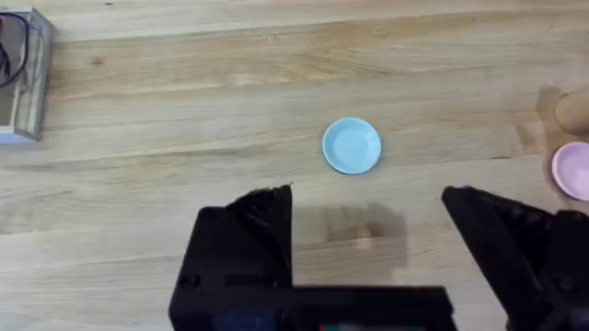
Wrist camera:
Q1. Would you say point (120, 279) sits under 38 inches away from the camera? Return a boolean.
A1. true

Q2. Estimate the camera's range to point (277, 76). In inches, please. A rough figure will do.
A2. 19

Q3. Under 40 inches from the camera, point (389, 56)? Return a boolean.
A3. true

